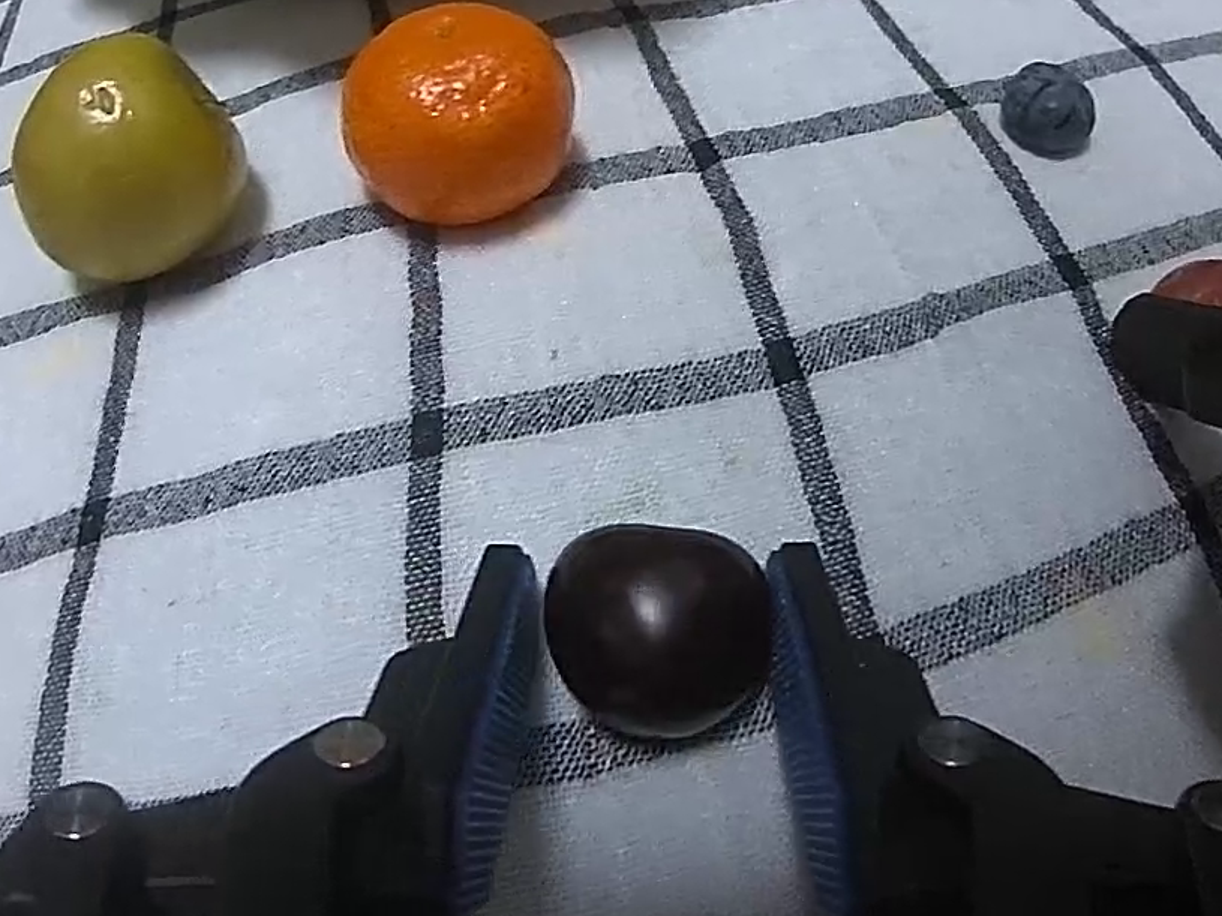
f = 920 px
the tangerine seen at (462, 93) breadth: 1.7 in
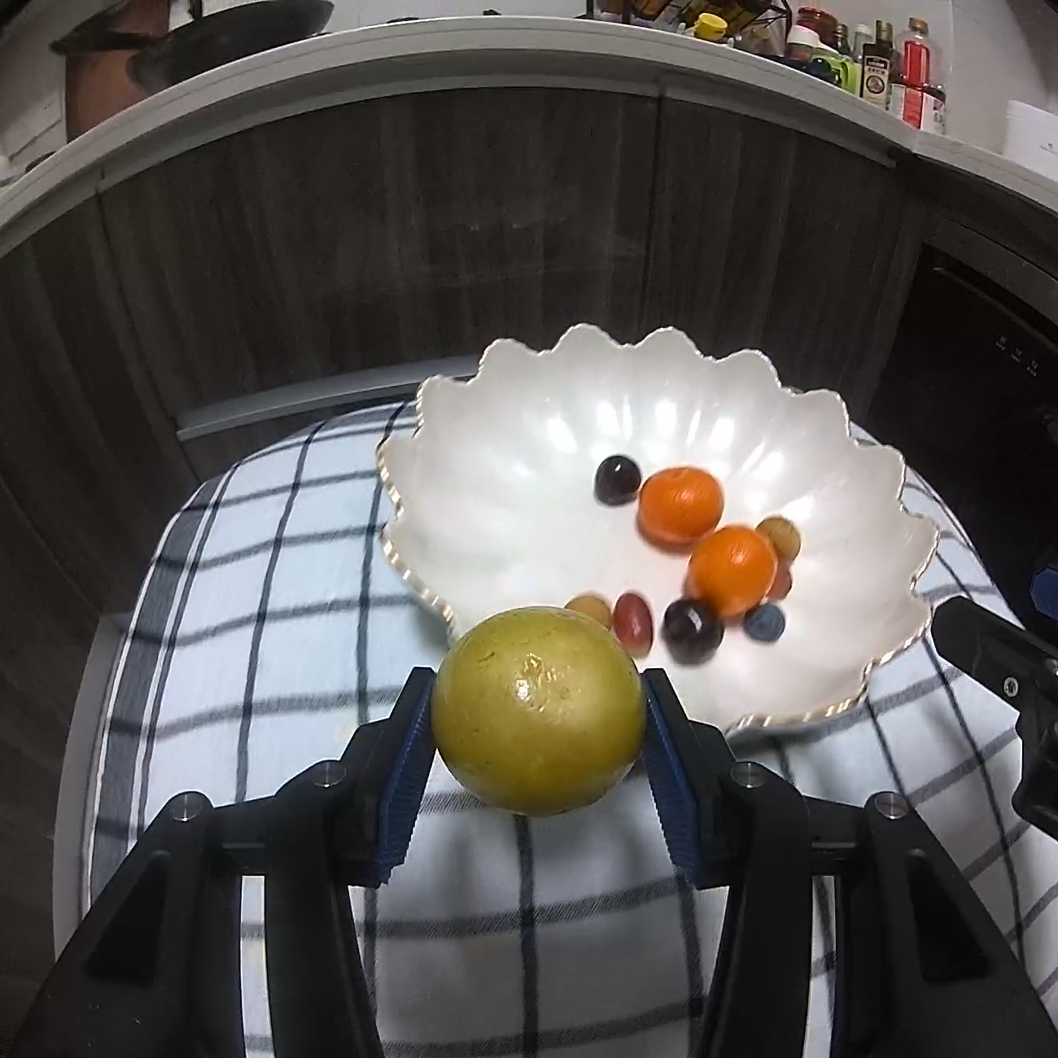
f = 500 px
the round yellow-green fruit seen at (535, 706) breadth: 1.7 in
